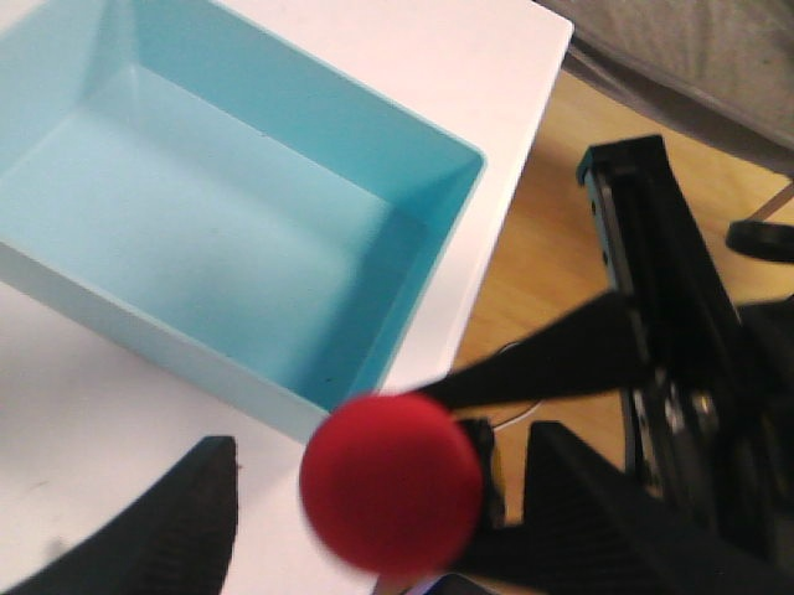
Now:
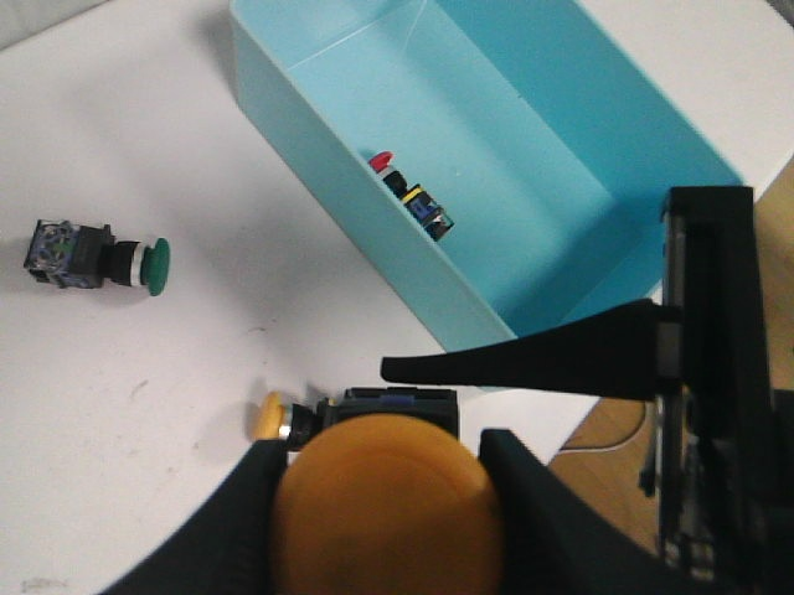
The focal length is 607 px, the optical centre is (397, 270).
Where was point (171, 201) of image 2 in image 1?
out of view
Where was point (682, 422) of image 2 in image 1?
moved
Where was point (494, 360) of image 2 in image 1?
moved
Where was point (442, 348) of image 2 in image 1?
[261, 423]
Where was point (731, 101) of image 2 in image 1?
[466, 75]
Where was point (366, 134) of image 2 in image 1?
[105, 227]
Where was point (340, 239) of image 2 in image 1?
[109, 349]
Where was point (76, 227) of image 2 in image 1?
out of view
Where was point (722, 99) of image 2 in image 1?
[457, 77]
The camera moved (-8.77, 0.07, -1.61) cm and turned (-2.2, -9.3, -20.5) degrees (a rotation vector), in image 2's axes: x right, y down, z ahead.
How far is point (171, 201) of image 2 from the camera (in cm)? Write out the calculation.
In image 1: out of view, so can't triangulate
Depth ≈ 42.9 cm
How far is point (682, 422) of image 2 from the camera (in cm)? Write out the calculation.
In image 1: it moved, so can't triangulate
Depth ≈ 15.4 cm
